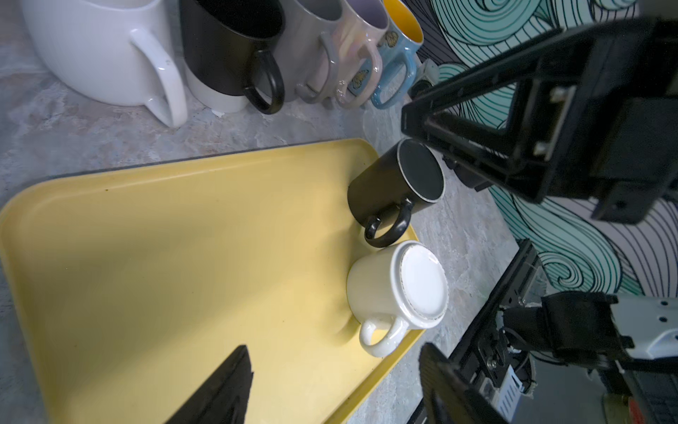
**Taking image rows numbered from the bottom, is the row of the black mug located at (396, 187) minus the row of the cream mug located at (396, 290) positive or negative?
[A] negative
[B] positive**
[B]

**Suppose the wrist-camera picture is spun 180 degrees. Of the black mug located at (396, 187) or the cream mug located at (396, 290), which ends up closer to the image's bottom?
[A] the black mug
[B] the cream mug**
[A]

